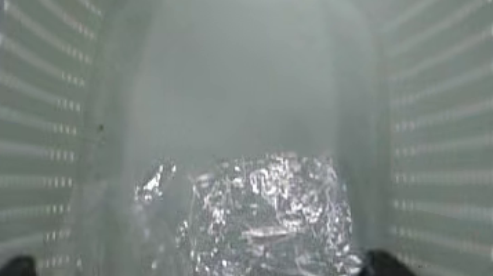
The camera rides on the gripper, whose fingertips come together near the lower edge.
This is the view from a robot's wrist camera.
Counting only the direction the gripper points, the crumpled plastic sheet seen at (x=246, y=242) is ahead of the jaw tips by 13.7 centimetres.
Compared with the jaws, the crumpled plastic sheet seen at (x=246, y=242) is off to the right.
